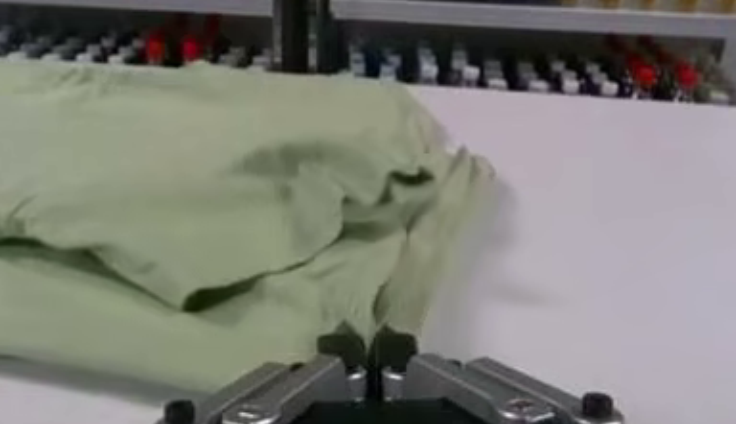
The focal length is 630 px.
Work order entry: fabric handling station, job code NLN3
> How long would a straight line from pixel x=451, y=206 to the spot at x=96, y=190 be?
Close to 18.9 centimeters.
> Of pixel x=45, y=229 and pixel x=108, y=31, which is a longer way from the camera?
Pixel x=108, y=31, I'd say.
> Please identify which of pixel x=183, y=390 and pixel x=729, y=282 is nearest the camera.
It looks like pixel x=183, y=390 is nearer.
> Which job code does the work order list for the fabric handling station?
The work order lists job code NLN3.
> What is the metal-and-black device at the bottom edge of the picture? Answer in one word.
Gripper
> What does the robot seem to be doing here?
It seems to be handling or folding a piece of green fabric on a table.
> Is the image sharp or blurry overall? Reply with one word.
Blurry
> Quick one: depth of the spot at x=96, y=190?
The depth is 33.1 centimeters.
